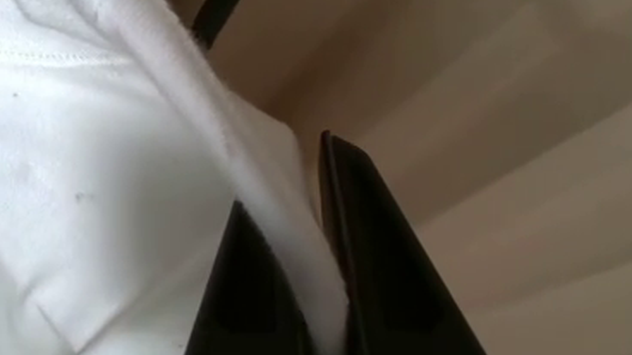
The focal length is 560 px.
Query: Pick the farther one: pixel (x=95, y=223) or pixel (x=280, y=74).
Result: Pixel (x=280, y=74)
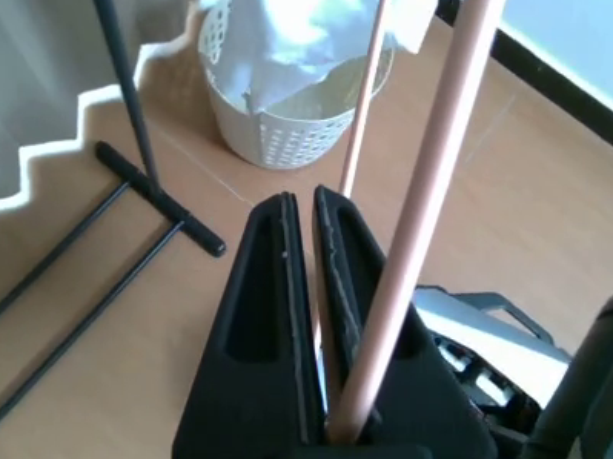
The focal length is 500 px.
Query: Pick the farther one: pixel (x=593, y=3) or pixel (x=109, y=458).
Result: Pixel (x=593, y=3)
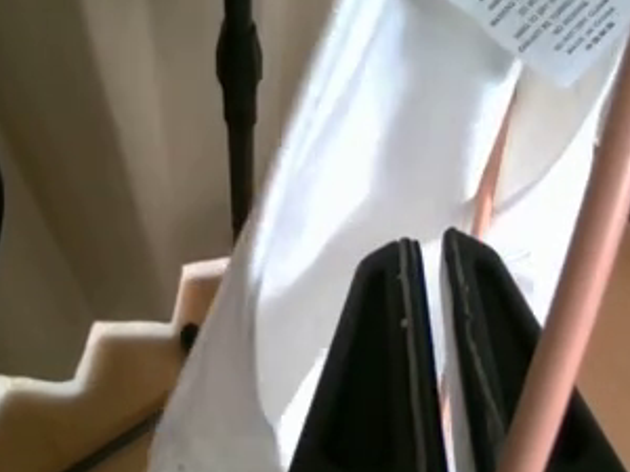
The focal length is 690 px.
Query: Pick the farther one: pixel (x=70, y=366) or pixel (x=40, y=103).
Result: Pixel (x=70, y=366)
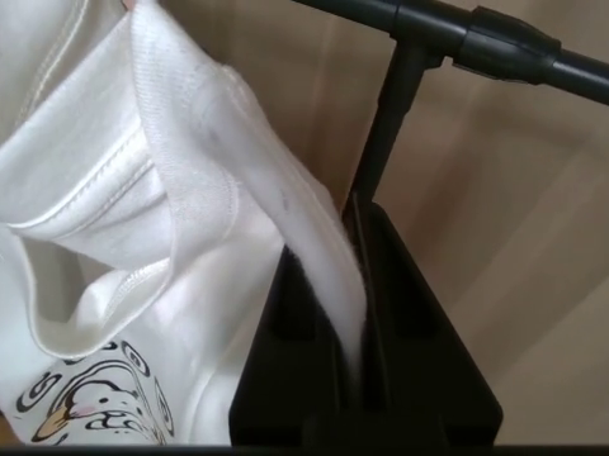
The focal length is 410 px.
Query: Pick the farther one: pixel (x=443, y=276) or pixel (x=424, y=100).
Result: Pixel (x=443, y=276)
